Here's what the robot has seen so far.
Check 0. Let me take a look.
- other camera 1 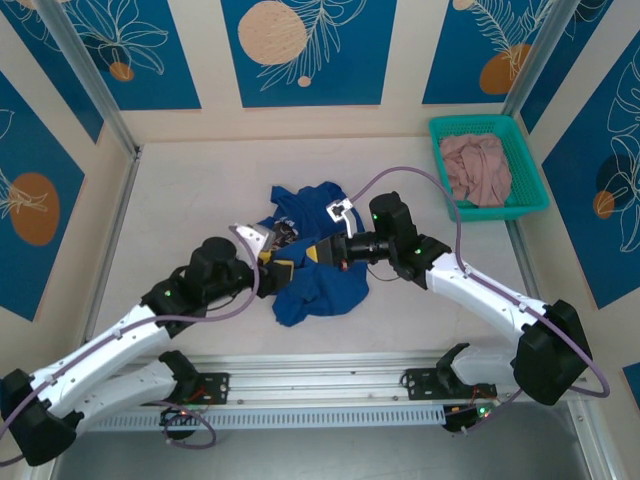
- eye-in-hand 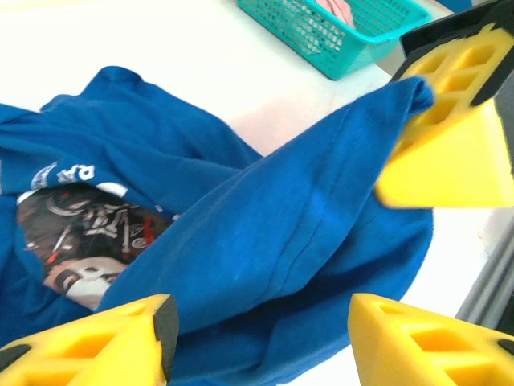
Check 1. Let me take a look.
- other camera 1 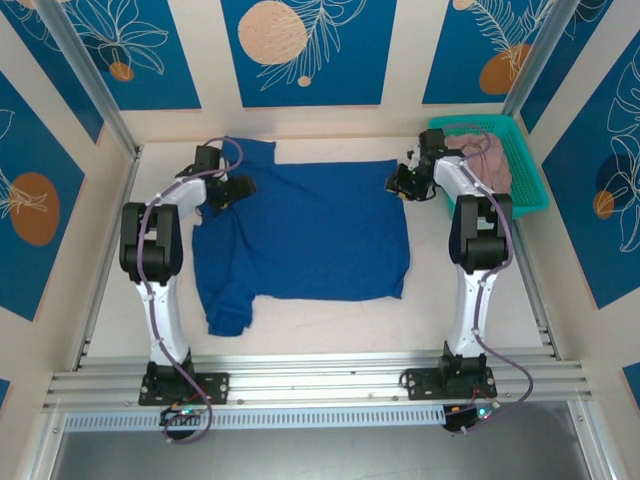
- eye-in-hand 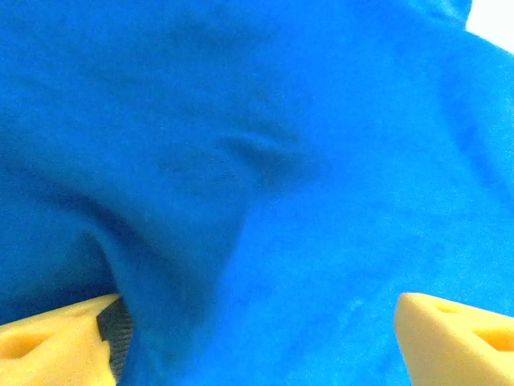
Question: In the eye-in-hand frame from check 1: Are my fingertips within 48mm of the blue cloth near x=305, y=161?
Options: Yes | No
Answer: No

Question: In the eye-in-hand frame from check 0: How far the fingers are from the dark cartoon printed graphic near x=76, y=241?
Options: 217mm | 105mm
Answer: 217mm

